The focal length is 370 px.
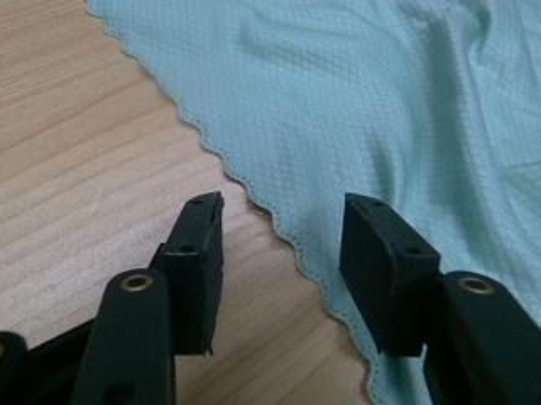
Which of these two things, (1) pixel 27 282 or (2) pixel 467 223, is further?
(2) pixel 467 223

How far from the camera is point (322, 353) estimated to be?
0.336ft

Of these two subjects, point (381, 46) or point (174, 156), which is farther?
point (381, 46)

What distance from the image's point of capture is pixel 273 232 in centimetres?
11.6

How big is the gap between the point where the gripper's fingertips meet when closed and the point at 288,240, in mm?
6

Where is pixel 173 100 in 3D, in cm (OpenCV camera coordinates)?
(-3.6, -3.8, 13.4)

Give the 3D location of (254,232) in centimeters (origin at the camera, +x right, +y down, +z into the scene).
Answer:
(-0.5, 0.9, 11.5)

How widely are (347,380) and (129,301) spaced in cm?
6.7

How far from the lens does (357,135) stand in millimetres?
137

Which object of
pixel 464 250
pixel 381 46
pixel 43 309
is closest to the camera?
pixel 43 309

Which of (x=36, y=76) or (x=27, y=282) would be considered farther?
(x=36, y=76)

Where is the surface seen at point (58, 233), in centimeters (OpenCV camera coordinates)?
(-6.4, 0.9, 10.7)

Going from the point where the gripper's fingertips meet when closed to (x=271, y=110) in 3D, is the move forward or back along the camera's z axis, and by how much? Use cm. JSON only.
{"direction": "forward", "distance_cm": 2.3}

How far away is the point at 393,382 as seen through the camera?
102 millimetres

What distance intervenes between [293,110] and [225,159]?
3.4 cm

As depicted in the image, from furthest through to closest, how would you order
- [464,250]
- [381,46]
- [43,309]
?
[381,46], [464,250], [43,309]

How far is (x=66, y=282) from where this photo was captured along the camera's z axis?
0.101 m

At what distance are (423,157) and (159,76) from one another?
0.103 m

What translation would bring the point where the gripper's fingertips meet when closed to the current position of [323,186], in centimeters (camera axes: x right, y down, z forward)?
(1.6, -1.3, 1.2)

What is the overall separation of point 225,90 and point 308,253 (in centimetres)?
6.9

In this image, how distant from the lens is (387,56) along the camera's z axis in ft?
0.513

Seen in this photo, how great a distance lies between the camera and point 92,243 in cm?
10.7

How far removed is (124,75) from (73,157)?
39mm

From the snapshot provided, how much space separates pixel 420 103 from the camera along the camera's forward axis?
147 millimetres

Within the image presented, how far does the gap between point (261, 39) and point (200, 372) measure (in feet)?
0.411

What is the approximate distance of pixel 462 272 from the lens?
7.2 cm

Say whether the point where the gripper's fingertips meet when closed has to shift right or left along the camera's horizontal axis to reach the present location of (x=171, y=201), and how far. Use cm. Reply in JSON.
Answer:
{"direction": "left", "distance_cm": 3.4}
